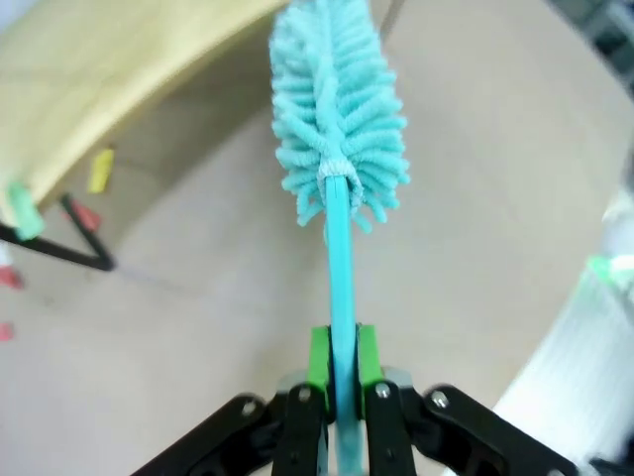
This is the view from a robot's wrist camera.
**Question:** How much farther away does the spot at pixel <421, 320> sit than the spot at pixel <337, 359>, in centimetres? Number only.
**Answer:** 21.4

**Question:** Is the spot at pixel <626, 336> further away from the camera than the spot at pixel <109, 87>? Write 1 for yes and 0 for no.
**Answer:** 1

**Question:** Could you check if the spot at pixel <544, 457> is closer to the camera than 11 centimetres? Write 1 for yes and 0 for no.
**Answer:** 1

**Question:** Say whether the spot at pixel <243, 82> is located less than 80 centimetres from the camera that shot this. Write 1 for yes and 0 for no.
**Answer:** 1

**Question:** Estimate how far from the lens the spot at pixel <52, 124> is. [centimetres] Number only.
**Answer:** 17.1

